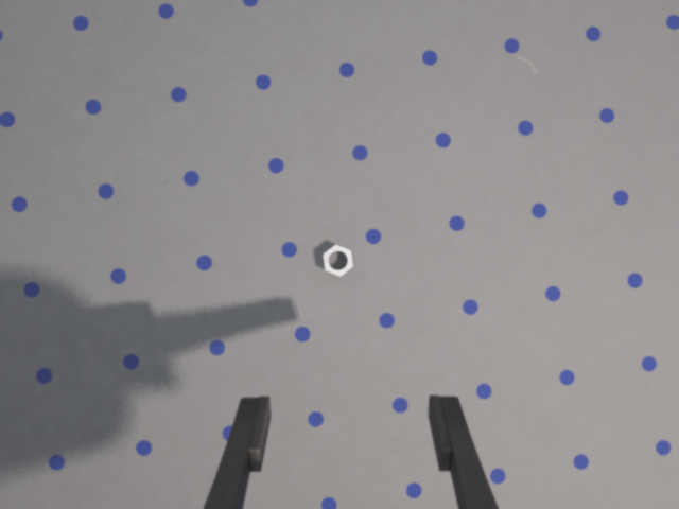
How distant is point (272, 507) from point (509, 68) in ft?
0.581

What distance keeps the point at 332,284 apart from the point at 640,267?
0.111 m

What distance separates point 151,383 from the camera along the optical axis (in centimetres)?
19.1

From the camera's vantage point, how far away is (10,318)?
0.624ft

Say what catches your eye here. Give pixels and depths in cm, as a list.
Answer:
- nut (348,260): 18.9 cm

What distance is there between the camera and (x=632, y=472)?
0.195 m

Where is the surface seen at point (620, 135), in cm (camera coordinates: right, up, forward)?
(10.1, 4.3, 19.8)

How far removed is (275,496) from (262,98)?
0.461 feet

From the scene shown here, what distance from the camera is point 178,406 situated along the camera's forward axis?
19.1 centimetres

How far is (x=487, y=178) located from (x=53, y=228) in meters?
0.154

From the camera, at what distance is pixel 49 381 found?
19.0 cm

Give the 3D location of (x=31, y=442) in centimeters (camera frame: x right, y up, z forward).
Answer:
(-10.7, -6.5, 18.9)

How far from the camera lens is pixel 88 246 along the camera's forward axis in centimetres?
19.2

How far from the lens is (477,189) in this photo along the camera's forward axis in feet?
0.644

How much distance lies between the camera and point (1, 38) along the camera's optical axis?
0.633 feet
